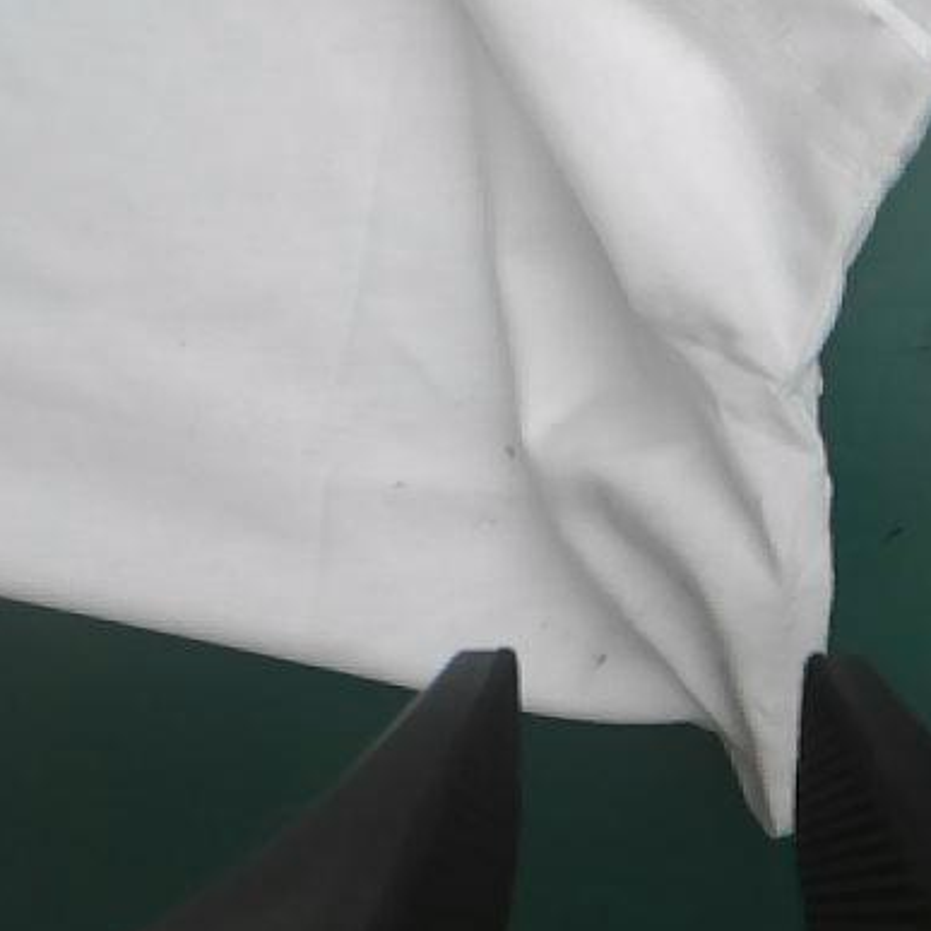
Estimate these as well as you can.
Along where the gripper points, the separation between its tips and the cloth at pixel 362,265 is 16.2 centimeters.
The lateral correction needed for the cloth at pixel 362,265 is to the left.
